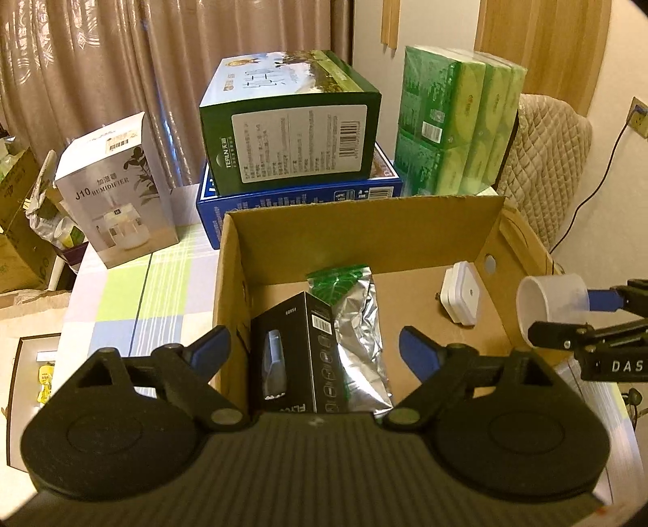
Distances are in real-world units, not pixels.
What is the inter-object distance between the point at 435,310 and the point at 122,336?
1.348 ft

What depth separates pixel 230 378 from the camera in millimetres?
210

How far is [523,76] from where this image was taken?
0.369m

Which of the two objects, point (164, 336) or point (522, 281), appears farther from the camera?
point (164, 336)

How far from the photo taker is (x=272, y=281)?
0.381 m

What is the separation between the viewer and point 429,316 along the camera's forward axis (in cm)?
35.6

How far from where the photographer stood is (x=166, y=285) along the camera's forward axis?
1.268 feet

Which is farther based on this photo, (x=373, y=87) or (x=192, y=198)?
(x=192, y=198)

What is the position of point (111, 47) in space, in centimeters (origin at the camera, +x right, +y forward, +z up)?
(-86.5, 81.3, 88.7)

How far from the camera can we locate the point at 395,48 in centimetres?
70.5

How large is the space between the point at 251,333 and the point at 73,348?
279 millimetres

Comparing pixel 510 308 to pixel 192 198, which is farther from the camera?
pixel 192 198

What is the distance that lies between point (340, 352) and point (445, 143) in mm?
308

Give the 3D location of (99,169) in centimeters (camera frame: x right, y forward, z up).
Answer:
(-27.0, 29.4, 10.9)

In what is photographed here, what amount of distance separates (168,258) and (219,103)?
0.249 m

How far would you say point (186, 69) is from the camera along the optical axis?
1.019m

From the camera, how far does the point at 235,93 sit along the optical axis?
0.294 metres

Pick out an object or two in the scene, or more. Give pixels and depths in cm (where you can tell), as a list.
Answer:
- open cardboard box (357, 226): 32.6 cm
- green carton (292, 121): 30.8 cm
- white plug adapter (459, 298): 31.5 cm
- white humidifier box (115, 190): 32.4 cm
- black shaver box (299, 357): 25.3 cm
- clear plastic measuring cup (551, 307)
